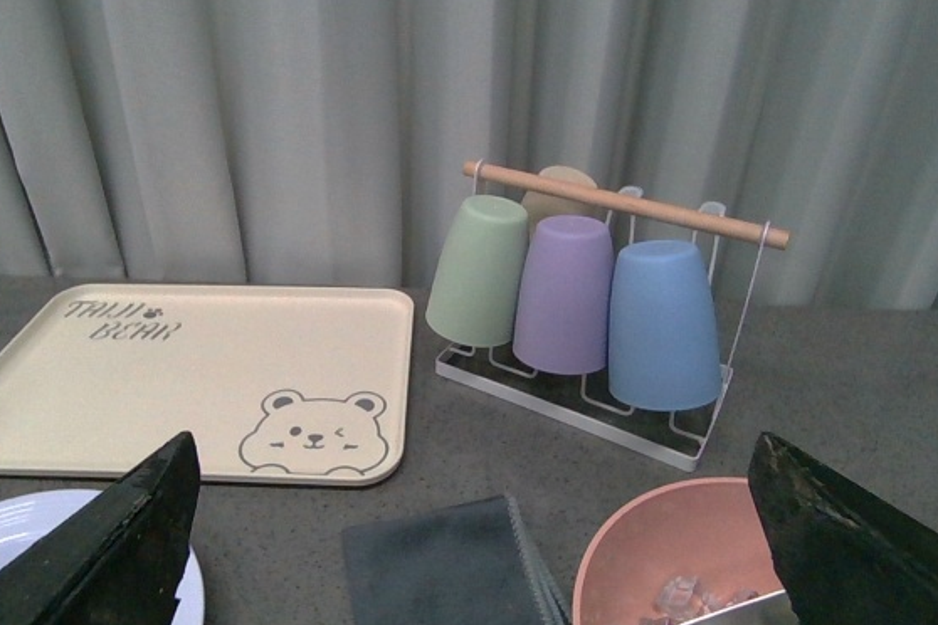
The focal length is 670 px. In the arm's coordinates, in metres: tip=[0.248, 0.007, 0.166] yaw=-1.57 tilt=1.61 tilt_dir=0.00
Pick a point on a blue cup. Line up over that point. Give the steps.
Blue cup: at (664, 367)
Spot straight below the gripper: below the picture
Error right in the picture ≈ 0.162 m
Error up in the picture ≈ 0.304 m
Picture right, in the arm's axes = (cos(yaw), sin(yaw)) = (cos(-1.57), sin(-1.57)) = (0.001, -1.000)
Picture up, in the arm's axes = (-sin(yaw), cos(yaw)) = (1.000, 0.001)
Move = error right × picture right + error up × picture up = 0.162 × (0.001, -1.000) + 0.304 × (1.000, 0.001) = (0.304, -0.162) m
New position = tip + move = (0.248, 0.007) + (0.304, -0.162) = (0.552, -0.155) m
Distance to move = √(0.304² + (-0.162)²) = 0.344 m
Lined up before the move (within 0.02 m)? 0.344 ≥ 0.02, so no
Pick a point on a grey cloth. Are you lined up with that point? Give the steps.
Grey cloth: at (459, 605)
Spot straight below the gripper: below the picture
Error right in the picture ≈ 0.015 m
Error up in the picture ≈ 0.187 m
Picture right, in the arm's axes = (cos(yaw), sin(yaw)) = (cos(-1.57), sin(-1.57)) = (0.001, -1.000)
Picture up, in the arm's axes = (-sin(yaw), cos(yaw)) = (1.000, 0.001)
Move = error right × picture right + error up × picture up = 0.015 × (0.001, -1.000) + 0.187 × (1.000, 0.001) = (0.187, -0.015) m
New position = tip + move = (0.248, 0.007) + (0.187, -0.015) = (0.435, -0.008) m
Distance to move = √(0.187² + (-0.015)²) = 0.188 m
Lined up (within 0.02 m)? 0.188 ≥ 0.02, so no
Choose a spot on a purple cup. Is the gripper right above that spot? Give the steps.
Purple cup: at (560, 328)
Spot straight below the gripper: below the picture
Error right in the picture ≈ 0.099 m
Error up in the picture ≈ 0.349 m
Picture right, in the arm's axes = (cos(yaw), sin(yaw)) = (cos(-1.57), sin(-1.57)) = (0.001, -1.000)
Picture up, in the arm's axes = (-sin(yaw), cos(yaw)) = (1.000, 0.001)
Move = error right × picture right + error up × picture up = 0.099 × (0.001, -1.000) + 0.349 × (1.000, 0.001) = (0.349, -0.099) m
New position = tip + move = (0.248, 0.007) + (0.349, -0.099) = (0.597, -0.092) m
Distance to move = √(0.349² + (-0.099)²) = 0.363 m
Lined up (within 0.02 m)? 0.363 ≥ 0.02, so no
